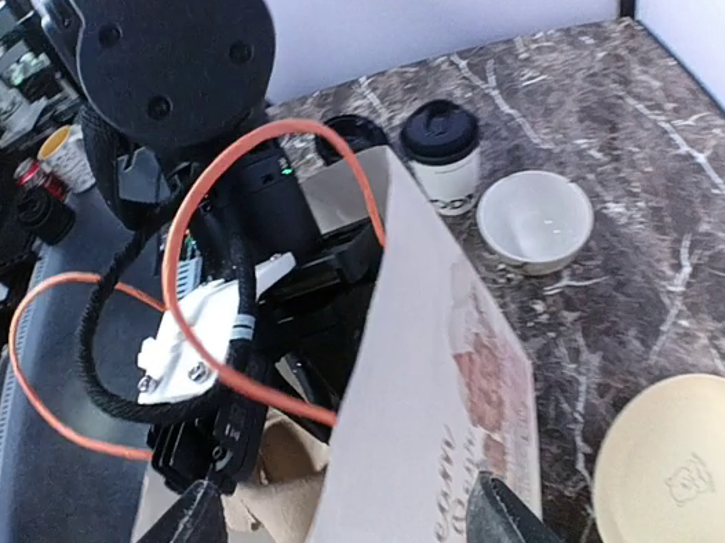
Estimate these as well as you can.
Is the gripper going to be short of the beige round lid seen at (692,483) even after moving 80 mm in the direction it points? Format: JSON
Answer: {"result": true}
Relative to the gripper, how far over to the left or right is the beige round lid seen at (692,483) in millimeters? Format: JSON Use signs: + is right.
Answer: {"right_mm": 310}
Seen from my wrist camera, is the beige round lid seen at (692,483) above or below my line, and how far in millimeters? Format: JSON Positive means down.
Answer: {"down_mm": 223}
